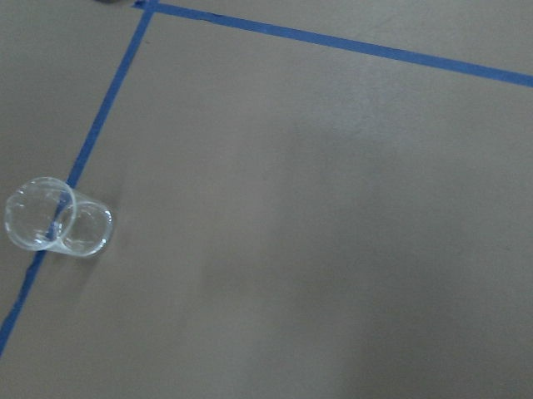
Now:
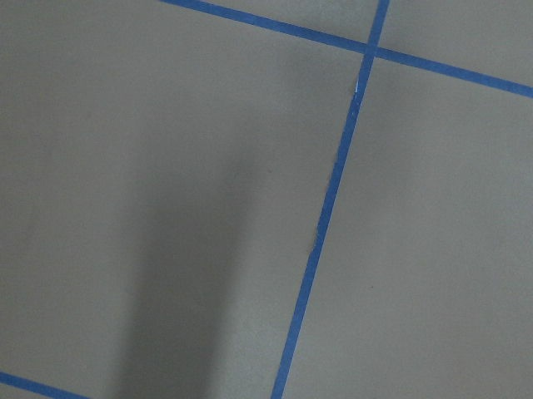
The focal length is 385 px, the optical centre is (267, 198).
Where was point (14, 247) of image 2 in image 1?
[164, 342]
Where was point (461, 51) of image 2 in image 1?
out of view
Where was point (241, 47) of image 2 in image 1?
[450, 98]
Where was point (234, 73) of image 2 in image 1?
[444, 127]
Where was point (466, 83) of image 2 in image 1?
out of view
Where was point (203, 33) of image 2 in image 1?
[402, 83]
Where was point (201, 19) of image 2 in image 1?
[398, 68]
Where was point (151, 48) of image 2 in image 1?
[341, 100]
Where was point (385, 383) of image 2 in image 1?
out of view
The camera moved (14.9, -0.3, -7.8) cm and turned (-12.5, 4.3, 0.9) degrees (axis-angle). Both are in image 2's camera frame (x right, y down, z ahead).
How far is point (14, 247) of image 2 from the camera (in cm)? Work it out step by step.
In image 1: (164, 342)
Lens distortion: small
Corrected for the turn = (164, 342) rotated by (12.5, -4.3, -0.9) degrees = (141, 256)
Disparity in x = 141 - 14 = 127 px
Pixels from centre = 141 - 267 = -126 px
Depth = (focal length × move right - pixels from centre × move ahead) / disparity = (385 × 14.9 - (-126) × (-7.8)) / 127 = (5736.5 - 982.8) / 127 = 4753.7 / 127 = 37.4 cm
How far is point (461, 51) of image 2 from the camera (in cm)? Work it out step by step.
In image 1: out of view, so can't triangulate
Estimated depth ≈ 37.3 cm
